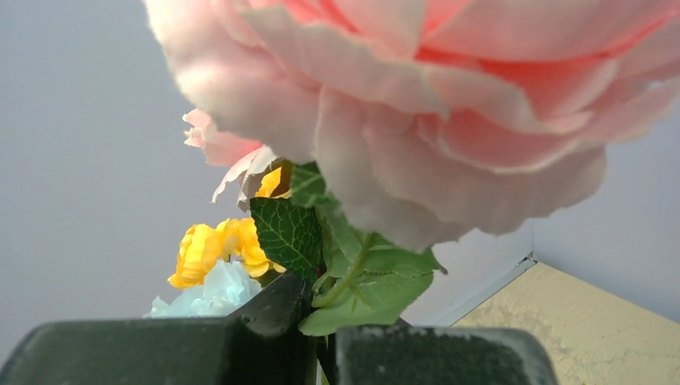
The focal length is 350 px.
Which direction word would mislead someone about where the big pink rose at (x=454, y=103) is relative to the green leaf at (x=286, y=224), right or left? left
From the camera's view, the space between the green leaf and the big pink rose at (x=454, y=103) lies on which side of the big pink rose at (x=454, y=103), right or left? left
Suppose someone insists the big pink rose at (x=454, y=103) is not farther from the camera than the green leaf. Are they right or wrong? right
